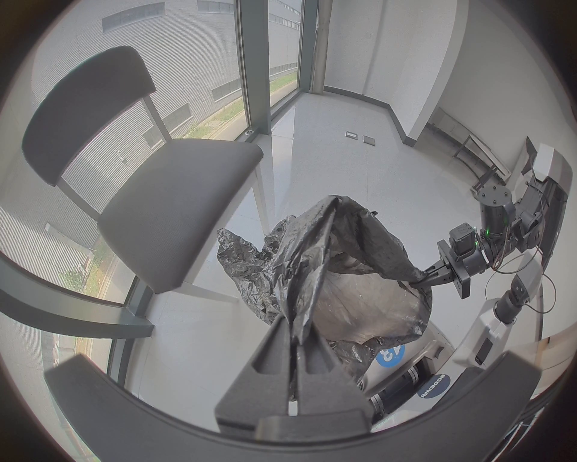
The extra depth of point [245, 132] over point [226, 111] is 248 mm.
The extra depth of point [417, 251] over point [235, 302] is 147 mm.
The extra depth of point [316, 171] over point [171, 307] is 411 mm.
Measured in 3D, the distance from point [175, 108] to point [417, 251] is 1416 mm.
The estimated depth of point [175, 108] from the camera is 480 mm.
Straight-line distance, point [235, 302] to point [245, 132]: 1161 mm.
